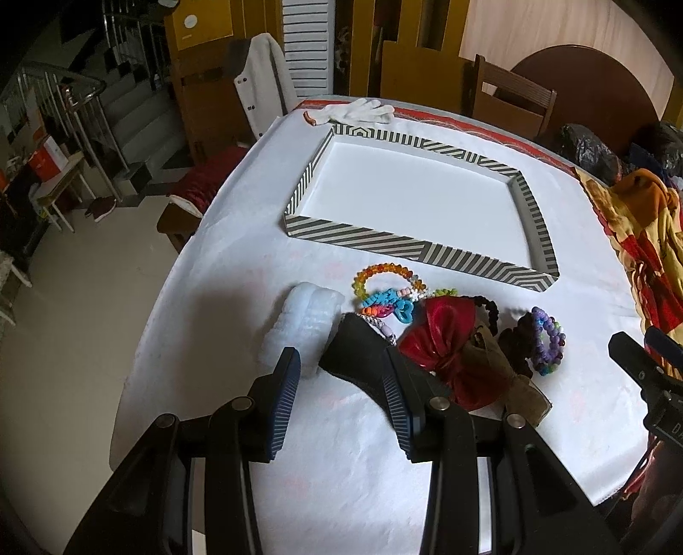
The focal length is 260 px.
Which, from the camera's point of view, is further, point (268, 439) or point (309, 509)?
point (309, 509)

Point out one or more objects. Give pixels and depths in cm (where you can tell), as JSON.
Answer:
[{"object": "white scrunchie", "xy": [307, 316], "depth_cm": 20.4}, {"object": "red bow", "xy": [444, 337], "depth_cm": 21.5}, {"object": "white glove", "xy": [358, 111], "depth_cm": 45.7}, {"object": "empty striped tray", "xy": [418, 252], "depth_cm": 26.1}, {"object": "amber bead bracelet", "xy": [383, 269]}]

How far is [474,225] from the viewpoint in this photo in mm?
310

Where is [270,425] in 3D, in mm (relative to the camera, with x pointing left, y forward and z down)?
(22, 70, 42)

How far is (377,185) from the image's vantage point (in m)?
0.337

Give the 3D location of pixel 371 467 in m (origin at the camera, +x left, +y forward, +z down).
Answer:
(-0.024, 0.176, 0.147)

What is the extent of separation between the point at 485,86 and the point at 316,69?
0.671 metres

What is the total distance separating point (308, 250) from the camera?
0.279 metres

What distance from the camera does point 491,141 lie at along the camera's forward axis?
46.4 cm

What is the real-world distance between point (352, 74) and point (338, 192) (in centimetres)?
89.6

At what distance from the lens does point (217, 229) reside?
29.2 centimetres

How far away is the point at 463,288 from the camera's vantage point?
263 mm

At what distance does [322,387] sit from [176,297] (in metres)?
0.185

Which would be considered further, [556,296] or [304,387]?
[556,296]

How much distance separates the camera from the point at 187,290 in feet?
0.823

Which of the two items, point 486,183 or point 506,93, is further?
point 506,93

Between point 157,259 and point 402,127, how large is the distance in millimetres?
1363

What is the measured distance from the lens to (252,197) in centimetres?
32.3
